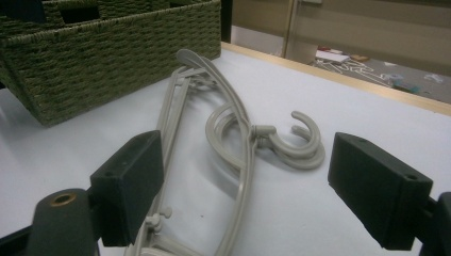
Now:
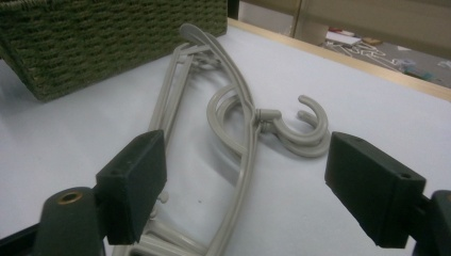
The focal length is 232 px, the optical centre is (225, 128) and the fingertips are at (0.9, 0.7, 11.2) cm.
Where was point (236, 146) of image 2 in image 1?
[235, 161]
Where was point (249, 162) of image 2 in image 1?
[247, 175]
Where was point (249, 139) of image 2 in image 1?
[247, 153]
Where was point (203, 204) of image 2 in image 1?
[205, 218]
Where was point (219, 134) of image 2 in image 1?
[218, 150]
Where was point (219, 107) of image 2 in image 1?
[217, 124]
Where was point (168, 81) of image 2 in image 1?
[167, 103]
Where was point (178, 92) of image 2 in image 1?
[177, 112]
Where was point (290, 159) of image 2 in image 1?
[287, 172]
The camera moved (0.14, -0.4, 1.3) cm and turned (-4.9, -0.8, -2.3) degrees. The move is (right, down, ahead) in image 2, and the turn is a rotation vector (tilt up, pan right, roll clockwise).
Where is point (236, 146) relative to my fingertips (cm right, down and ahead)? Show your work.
In image 1: (235, 161)
Lens distortion: small
With the camera's turn undone = (235, 161) rotated by (4.9, 0.8, 2.3) degrees = (237, 141)
Parallax in y = 141 - 146 = -5 px, too small to triangulate
Estimated depth ~ 24.1 cm
Right of the camera = (x - centre x) * depth / focal length = (236 - 225) * 24.1 / 232 = 1.1 cm
Down from the camera = (y - centre y) * depth / focal length = (146 - 128) * 24.1 / 232 = 1.9 cm
From the fingertips = (right, down, depth) - fingertips = (1.1, 1.9, 24.1) - (0.9, 0.7, 11.2) = (0.2, 1.2, 12.9) cm
Between the fingers? no
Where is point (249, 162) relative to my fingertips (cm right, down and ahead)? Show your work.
In image 1: (247, 175)
Lens distortion: small
With the camera's turn undone = (247, 175) rotated by (4.9, 0.8, 2.3) degrees = (248, 156)
Parallax in y = 156 - 162 = -6 px, too small to triangulate
Estimated depth ~ 23.3 cm
Right of the camera = (x - centre x) * depth / focal length = (249 - 225) * 23.3 / 232 = 2.4 cm
Down from the camera = (y - centre y) * depth / focal length = (162 - 128) * 23.3 / 232 = 3.4 cm
From the fingertips = (right, down, depth) - fingertips = (2.4, 3.4, 23.3) - (0.9, 0.7, 11.2) = (1.5, 2.7, 12.1) cm
Between the fingers? no
